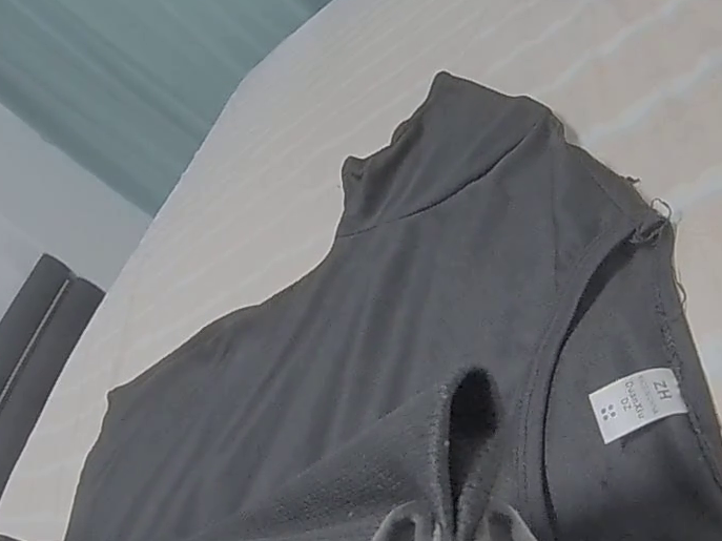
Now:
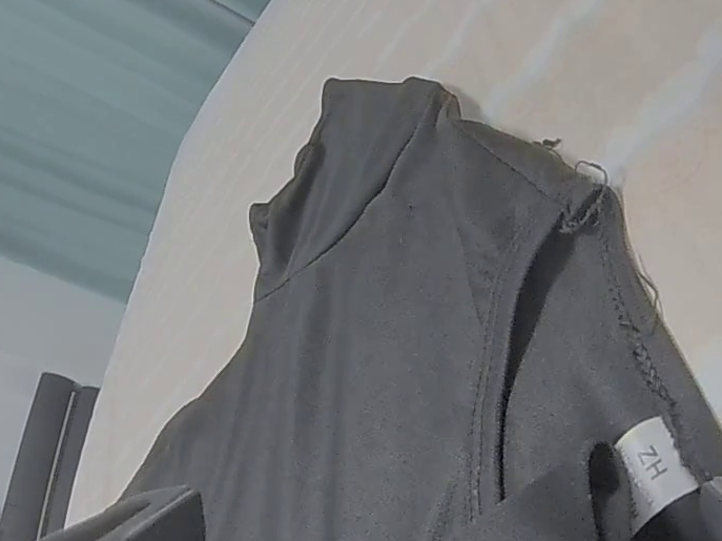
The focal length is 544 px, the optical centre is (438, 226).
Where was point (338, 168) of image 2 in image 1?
[438, 148]
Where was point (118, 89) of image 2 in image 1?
[195, 9]
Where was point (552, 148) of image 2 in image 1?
[633, 184]
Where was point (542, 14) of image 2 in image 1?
[644, 81]
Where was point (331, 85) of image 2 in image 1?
[443, 77]
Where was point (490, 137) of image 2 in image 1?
[588, 161]
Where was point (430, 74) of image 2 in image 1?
[540, 97]
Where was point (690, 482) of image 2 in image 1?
[682, 410]
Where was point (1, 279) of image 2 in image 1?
[30, 155]
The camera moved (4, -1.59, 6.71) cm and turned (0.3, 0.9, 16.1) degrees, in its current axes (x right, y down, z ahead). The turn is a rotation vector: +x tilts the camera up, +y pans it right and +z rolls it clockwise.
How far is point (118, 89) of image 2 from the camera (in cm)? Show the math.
Same point in image 1: (195, 9)
Lens distortion: too large to triangulate
Estimated depth ≈ 176.4 cm
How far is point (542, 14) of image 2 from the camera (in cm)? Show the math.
Same point in image 1: (644, 81)
Lens distortion: too large to triangulate
Estimated depth ≈ 23.2 cm
